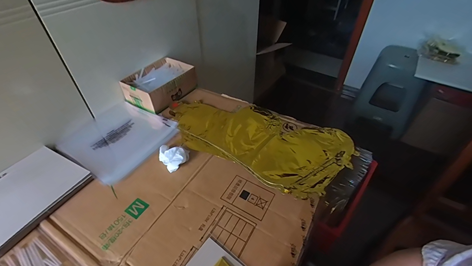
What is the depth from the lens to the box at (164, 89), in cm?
70.4
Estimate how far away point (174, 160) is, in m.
0.50
